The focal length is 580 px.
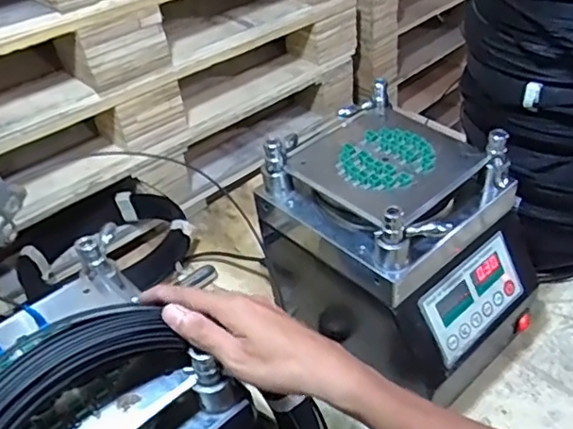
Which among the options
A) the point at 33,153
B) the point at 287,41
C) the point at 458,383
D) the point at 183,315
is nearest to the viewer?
the point at 183,315

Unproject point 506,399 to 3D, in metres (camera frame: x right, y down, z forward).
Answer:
(0.282, 0.237, 0.695)

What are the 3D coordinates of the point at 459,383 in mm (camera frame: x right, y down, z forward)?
(228, 223, 722)

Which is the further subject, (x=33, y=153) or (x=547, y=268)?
(x=33, y=153)

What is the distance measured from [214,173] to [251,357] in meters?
0.841

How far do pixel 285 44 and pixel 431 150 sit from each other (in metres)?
0.731

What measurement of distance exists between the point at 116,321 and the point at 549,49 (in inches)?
21.27

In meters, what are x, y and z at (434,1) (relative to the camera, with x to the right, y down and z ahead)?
(0.391, -0.551, 1.523)

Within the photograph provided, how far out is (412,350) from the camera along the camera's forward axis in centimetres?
59.6

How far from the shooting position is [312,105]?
133.8cm

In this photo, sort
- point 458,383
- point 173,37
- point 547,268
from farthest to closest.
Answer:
point 173,37 → point 547,268 → point 458,383

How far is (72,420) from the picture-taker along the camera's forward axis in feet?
1.421

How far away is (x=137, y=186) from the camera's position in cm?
104.8

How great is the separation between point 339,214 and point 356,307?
0.192m

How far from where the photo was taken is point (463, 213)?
0.621 m

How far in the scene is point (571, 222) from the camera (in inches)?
30.91

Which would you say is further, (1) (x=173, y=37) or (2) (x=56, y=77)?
(1) (x=173, y=37)

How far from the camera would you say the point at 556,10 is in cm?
61.8

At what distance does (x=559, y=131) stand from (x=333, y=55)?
0.658 metres

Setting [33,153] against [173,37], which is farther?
[173,37]

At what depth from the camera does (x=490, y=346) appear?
0.741m

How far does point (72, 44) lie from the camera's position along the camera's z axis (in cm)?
94.1

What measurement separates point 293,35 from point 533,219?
676mm
